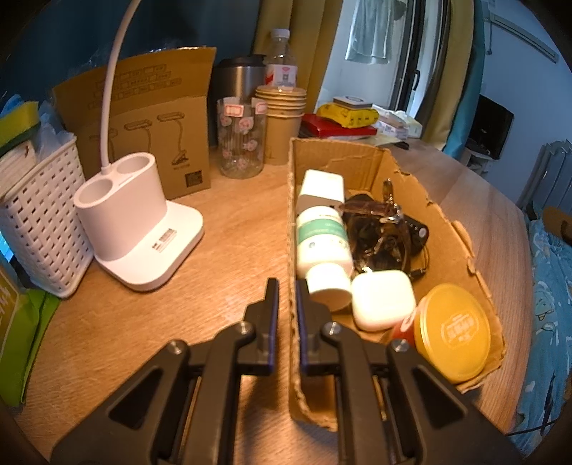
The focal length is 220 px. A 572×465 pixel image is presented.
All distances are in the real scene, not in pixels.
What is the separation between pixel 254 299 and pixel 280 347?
0.043m

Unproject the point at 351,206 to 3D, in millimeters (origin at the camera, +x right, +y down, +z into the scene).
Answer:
(53, -19, 167)

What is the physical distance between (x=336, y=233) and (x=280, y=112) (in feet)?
0.659

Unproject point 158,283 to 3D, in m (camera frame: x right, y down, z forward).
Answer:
(-0.100, 0.041, 0.152)

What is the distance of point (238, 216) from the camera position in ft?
0.762

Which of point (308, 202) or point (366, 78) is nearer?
point (308, 202)

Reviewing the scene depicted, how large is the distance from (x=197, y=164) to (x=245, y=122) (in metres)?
0.075

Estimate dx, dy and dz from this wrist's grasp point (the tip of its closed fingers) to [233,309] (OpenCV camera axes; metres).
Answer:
(-0.038, 0.024, 0.023)

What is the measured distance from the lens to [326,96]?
210.4 centimetres

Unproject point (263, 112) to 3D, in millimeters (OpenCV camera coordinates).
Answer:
(-26, -147, 243)

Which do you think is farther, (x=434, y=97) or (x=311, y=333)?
(x=434, y=97)

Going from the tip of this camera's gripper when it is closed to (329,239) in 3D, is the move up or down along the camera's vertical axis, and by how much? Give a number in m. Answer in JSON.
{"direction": "up", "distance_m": 0.029}

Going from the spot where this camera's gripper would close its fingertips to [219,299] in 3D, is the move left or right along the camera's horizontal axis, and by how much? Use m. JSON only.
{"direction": "left", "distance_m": 0.050}

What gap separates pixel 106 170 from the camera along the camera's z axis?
0.460 feet

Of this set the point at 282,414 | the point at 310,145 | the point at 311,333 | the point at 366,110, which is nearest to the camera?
the point at 311,333

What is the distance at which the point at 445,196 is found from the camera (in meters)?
0.322

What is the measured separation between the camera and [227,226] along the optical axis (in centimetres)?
21.9

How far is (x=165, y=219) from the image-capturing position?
0.198m

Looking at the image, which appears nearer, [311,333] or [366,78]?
[311,333]

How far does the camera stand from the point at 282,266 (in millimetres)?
189

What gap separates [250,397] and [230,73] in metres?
0.370

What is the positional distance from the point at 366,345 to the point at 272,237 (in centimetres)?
15.3

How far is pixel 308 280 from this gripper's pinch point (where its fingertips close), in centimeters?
1.9

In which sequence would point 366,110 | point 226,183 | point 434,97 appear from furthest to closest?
1. point 434,97
2. point 366,110
3. point 226,183

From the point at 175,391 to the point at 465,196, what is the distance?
516 millimetres

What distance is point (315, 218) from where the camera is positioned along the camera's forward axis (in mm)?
169

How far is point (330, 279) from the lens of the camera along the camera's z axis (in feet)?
0.442
